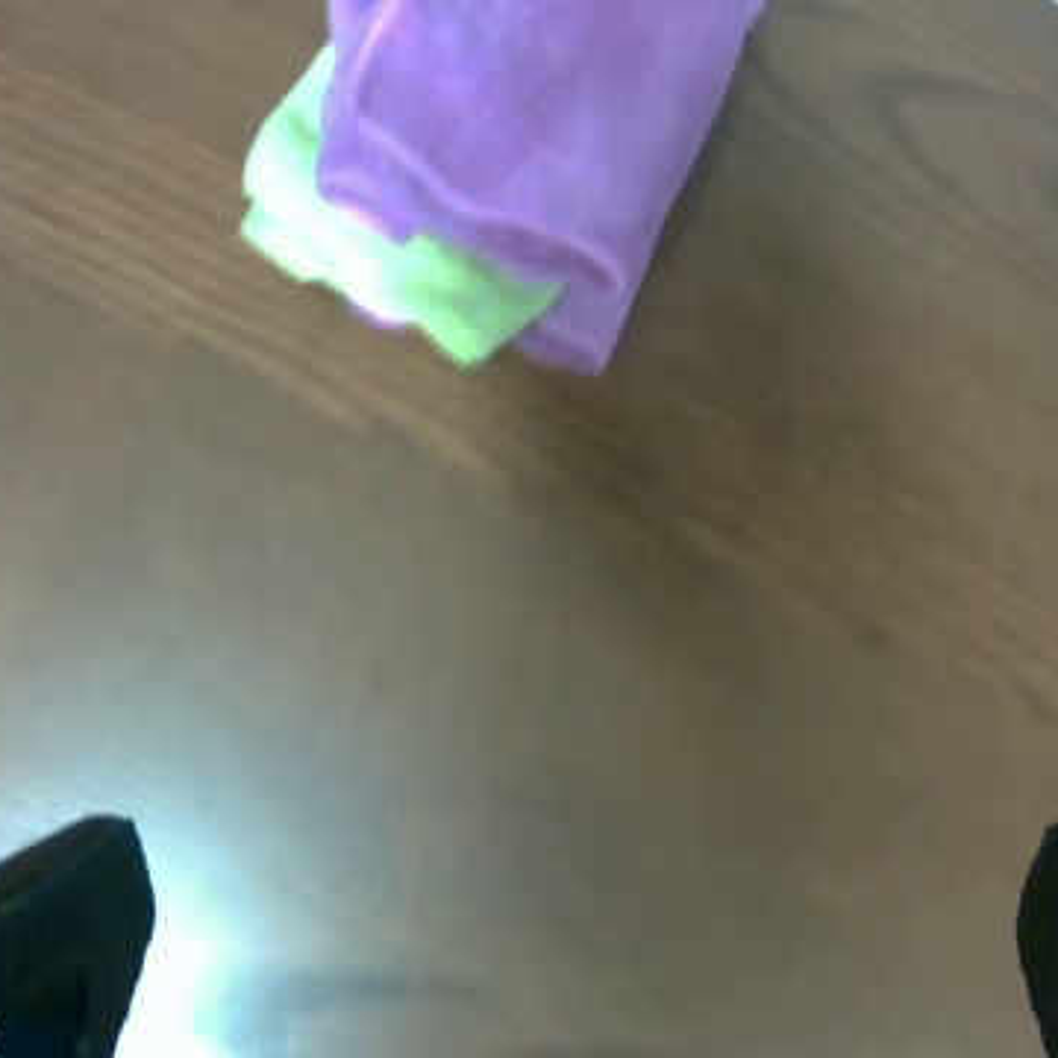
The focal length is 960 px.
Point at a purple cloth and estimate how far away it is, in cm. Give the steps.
Position in the image: (521, 107)
Opposite edges: (318, 185), (680, 185)
Size in pixels = 680 - 318 = 362 px
True size ≈ 12.5 cm
Depth = focal length * true size / size in pixels = 960 * 12.5 / 362 = 33.1 cm
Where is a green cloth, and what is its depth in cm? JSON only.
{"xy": [424, 283], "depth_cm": 33.8}
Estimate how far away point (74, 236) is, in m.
0.363
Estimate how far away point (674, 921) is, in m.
0.378
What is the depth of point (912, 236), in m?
0.447
